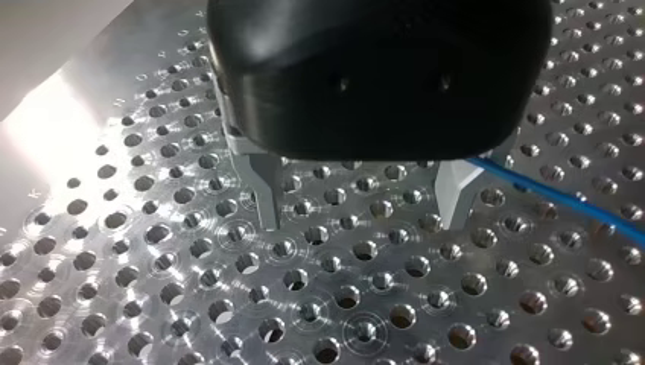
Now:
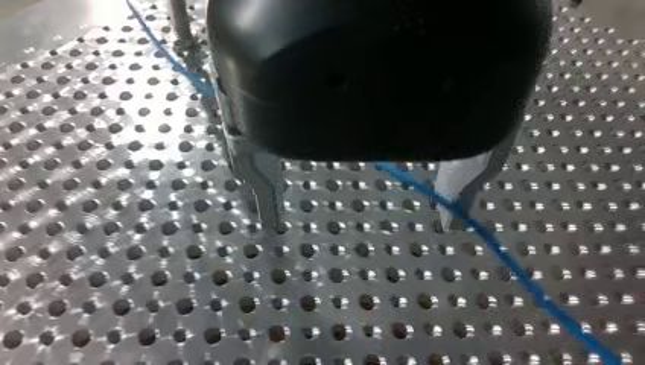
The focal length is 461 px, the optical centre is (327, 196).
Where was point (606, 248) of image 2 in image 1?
out of view
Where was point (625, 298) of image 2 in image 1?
out of view
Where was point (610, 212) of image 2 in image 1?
out of view
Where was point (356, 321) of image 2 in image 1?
out of view
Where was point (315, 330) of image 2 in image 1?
out of view
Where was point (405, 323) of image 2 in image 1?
out of view
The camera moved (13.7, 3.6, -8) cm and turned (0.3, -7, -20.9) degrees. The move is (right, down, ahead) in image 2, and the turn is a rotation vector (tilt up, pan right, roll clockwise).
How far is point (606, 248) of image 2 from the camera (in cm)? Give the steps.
Match in image 1: out of view, so can't triangulate
Depth ≈ 24.6 cm
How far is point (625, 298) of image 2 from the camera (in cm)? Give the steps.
Match in image 1: out of view, so can't triangulate
Depth ≈ 22.9 cm
